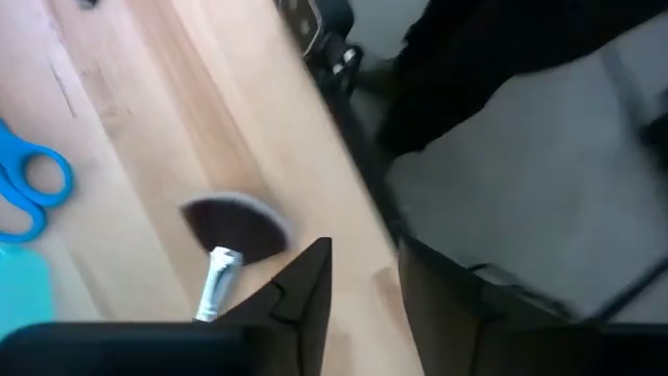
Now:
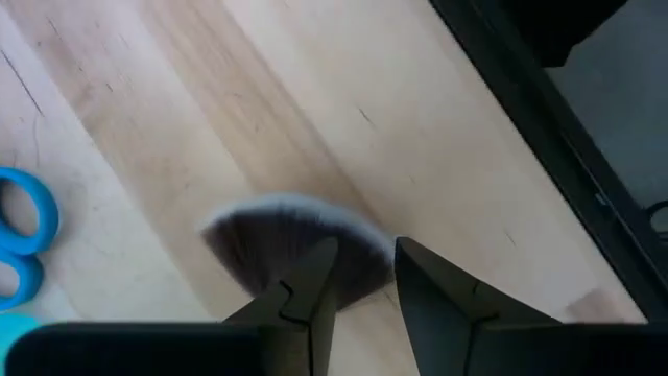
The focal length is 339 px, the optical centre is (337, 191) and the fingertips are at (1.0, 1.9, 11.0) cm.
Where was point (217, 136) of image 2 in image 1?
[195, 152]
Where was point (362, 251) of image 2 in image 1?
[273, 229]
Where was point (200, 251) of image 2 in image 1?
[175, 219]
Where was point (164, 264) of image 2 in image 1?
[145, 226]
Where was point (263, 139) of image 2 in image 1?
[223, 159]
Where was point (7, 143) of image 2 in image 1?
[45, 129]
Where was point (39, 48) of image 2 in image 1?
[83, 76]
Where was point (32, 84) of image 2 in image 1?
[72, 96]
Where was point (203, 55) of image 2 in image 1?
[196, 105]
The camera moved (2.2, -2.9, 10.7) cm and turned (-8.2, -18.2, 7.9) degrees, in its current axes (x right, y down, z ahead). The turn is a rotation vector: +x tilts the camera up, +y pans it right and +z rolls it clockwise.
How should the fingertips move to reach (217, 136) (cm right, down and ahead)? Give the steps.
In image 1: (195, 152)
Lens distortion: small
Corrected for the turn = (195, 152) rotated by (8.2, 18.2, -7.9) degrees = (301, 118)
Parallax in x = 301 - 217 = 84 px
Pixels from centre = 301 - 337 = -36 px
Depth = (focal length × move right - pixels from centre × move ahead) / parallax = (339 × 2.2 - (-36) × 10.7) / 84 = (745.8 - (-385.2)) / 84 = 1131 / 84 = 13.5 cm
Right of the camera = (x - centre x) × depth / focal length = (217 - 337) × 13.5 / 339 = -4.8 cm
Down from the camera = (y - centre y) × depth / focal length = (136 - 191) × 13.5 / 339 = -2.2 cm
Offset = (right, down, depth) - fingertips = (-4.8, -2.2, 13.5) - (1.0, 1.9, 11.0) = (-5.8, -4.1, 2.5) cm
Between the fingers? no
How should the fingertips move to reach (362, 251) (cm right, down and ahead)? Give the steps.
In image 1: (273, 229)
Lens distortion: small
Corrected for the turn = (273, 229) rotated by (8.2, 18.2, -7.9) degrees = (384, 181)
Parallax in y = 181 - 251 = -70 px
Pixels from centre = 181 - 191 = -10 px
Depth = (focal length × move down - pixels from centre × move ahead) / parallax = (339 × (-2.9) - (-10) × 10.7) / (-70) = (-983.1 - (-107)) / (-70) = -876.1 / (-70) = 12.5 cm
Right of the camera = (x - centre x) × depth / focal length = (362 - 337) × 12.5 / 339 = 0.9 cm
Down from the camera = (y - centre y) × depth / focal length = (251 - 191) × 12.5 / 339 = 2.2 cm
Offset = (right, down, depth) - fingertips = (0.9, 2.2, 12.5) - (1.0, 1.9, 11.0) = (-0.1, 0.3, 1.5) cm
Between the fingers? maybe
